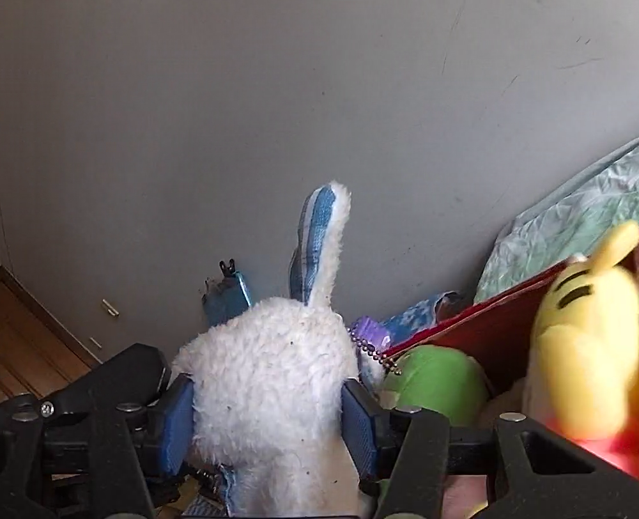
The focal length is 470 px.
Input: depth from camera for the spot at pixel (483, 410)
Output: 0.285 m
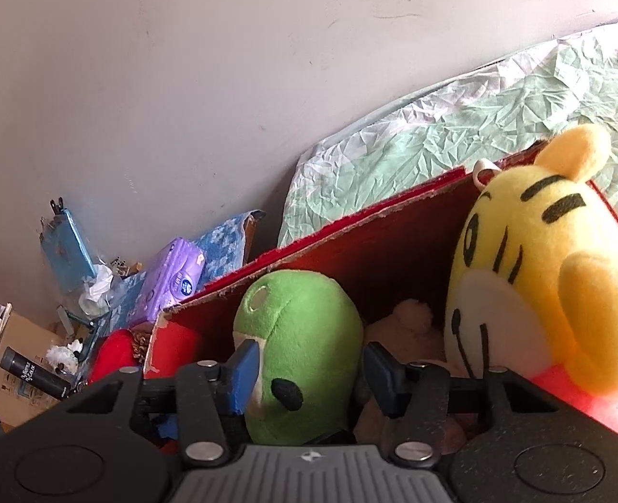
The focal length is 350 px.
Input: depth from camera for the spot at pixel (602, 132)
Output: 0.089 m
